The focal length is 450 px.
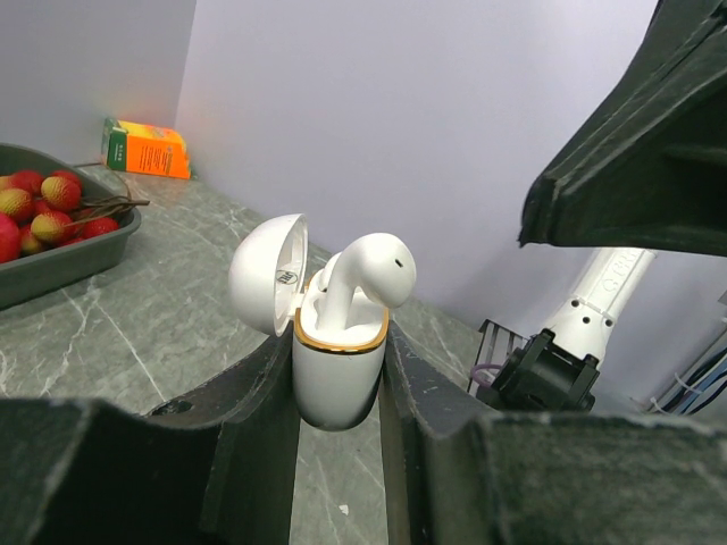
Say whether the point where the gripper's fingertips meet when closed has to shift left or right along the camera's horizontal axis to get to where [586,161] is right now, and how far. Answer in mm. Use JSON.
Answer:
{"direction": "right", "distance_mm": 55}

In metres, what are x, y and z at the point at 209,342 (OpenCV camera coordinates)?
(-0.171, 0.075, 0.497)

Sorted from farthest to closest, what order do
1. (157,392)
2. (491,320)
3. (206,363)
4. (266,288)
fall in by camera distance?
(491,320) → (206,363) → (157,392) → (266,288)

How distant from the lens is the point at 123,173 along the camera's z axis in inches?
30.38

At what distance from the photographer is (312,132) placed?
0.78 meters

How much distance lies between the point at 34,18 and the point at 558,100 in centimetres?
73.3

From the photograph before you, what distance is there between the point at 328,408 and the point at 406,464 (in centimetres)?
3.7

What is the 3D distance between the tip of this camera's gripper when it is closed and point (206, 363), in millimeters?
363

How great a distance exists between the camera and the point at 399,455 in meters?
0.08

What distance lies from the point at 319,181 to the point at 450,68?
28.8cm

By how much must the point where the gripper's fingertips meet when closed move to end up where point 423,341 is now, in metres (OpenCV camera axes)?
(0.096, 0.080, 0.509)

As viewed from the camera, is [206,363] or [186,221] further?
[186,221]

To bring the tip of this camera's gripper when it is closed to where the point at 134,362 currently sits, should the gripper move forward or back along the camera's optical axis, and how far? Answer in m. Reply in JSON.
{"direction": "forward", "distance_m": 0.286}

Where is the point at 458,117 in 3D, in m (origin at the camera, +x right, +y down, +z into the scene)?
(0.149, -0.244, 0.685)

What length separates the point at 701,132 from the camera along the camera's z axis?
0.339ft

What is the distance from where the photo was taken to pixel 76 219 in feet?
1.67

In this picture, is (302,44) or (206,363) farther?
(302,44)

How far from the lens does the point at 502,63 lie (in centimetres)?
64.0

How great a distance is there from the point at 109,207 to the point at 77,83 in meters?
0.30

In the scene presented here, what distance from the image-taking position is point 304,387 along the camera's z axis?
0.337ft

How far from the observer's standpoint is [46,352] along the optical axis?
1.336 feet

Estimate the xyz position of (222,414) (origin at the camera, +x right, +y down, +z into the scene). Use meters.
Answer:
(-0.023, 0.023, 0.071)

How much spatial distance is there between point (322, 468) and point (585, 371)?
0.26m

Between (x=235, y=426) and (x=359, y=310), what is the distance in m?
0.05

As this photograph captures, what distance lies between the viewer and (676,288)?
0.66m

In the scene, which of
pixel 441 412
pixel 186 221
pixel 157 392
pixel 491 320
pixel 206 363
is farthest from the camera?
pixel 491 320
